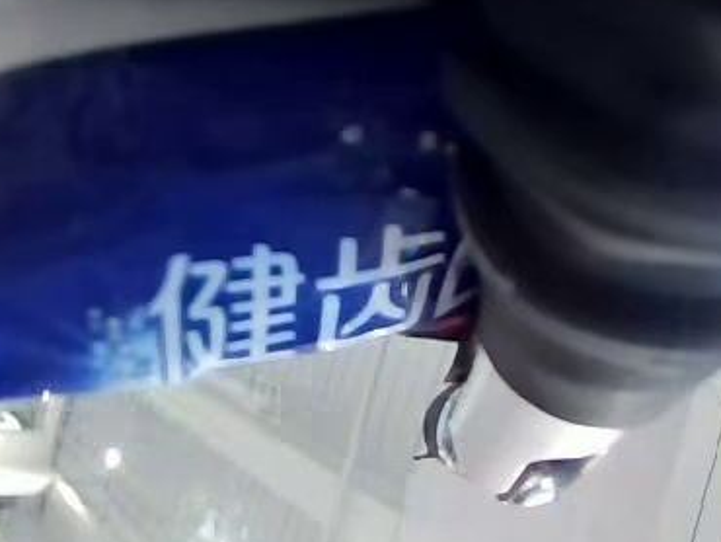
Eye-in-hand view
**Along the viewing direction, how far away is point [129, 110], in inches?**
2.6 inches

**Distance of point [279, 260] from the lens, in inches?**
3.0 inches

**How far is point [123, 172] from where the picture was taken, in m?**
0.068 meters

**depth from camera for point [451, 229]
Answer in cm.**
7.7 centimeters

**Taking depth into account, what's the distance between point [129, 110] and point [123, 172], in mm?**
7 millimeters

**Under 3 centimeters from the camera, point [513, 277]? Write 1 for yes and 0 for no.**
0

